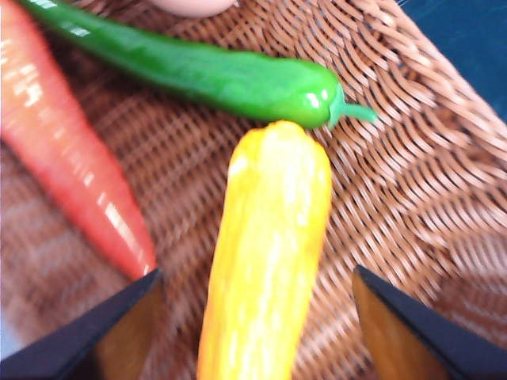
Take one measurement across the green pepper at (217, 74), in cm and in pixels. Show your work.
Real size ≈ 15.4 cm
Opposite edges: (63, 36), (376, 113)
Size in pixels = √((376 - 63)² + (113 - 36)²) = 322 px
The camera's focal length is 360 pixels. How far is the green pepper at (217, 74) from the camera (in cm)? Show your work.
Depth = focal length · real size / size in pixels = 360 · 15.4 / 322 = 17.2 cm
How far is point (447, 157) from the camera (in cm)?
16.3
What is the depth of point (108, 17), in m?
0.190
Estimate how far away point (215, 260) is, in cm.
15.9
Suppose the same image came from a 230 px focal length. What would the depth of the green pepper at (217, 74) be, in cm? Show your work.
Depth = focal length · real size / size in pixels = 230 · 15.4 / 322 = 11.0 cm
